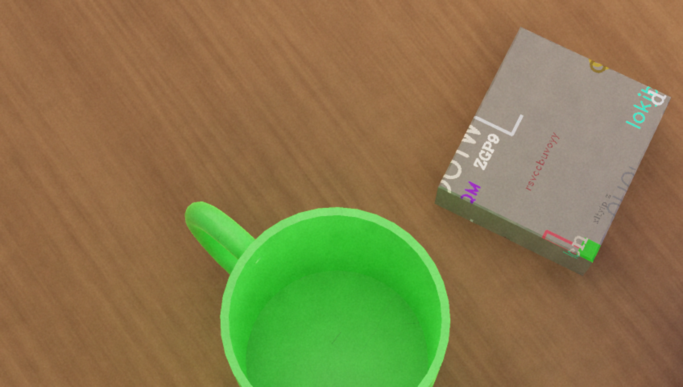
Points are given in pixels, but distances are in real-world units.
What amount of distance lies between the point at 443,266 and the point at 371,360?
52mm

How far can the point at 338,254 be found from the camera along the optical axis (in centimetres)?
58.5

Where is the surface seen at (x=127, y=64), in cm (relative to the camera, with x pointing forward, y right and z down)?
(64.4, -9.6, -5.7)

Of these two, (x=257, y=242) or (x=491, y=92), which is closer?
(x=257, y=242)

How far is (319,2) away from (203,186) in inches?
3.95

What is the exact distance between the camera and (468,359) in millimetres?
607

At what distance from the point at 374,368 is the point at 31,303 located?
0.489 ft

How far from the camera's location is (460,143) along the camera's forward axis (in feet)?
1.99

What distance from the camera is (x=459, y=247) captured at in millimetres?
620

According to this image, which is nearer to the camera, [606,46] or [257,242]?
[257,242]

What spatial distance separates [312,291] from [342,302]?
14 mm

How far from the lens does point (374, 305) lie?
1.999ft

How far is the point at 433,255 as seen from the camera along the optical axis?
619 millimetres

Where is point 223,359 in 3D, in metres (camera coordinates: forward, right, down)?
(0.607, -0.050, 0.070)

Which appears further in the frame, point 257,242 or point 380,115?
point 380,115

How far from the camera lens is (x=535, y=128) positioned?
23.87 inches

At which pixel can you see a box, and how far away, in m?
[552,151], 0.603 m

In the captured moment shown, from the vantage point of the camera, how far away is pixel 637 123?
0.61 m
